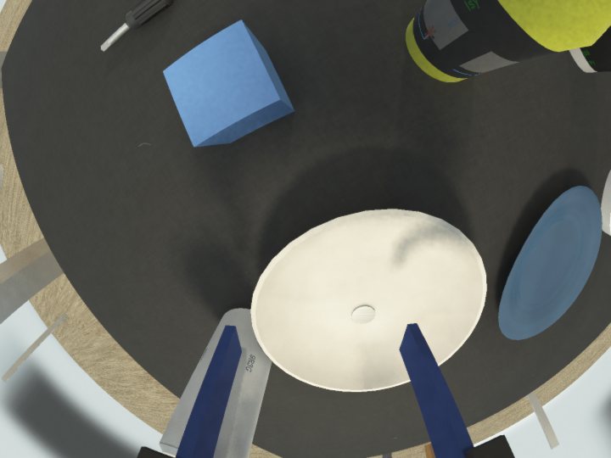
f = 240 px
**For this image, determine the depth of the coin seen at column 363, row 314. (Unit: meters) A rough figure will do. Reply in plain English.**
The distance between the lens and the coin seen at column 363, row 314 is 0.18m.

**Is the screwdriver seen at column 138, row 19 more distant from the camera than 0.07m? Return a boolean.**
true

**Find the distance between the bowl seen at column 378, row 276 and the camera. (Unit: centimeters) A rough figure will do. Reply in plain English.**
The bowl seen at column 378, row 276 lies at roughly 17cm from the camera.

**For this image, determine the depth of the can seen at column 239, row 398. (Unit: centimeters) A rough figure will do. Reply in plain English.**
The can seen at column 239, row 398 has a depth from the camera of 12cm.

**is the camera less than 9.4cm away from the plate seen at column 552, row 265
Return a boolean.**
false

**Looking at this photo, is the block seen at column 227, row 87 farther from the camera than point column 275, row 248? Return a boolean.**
false

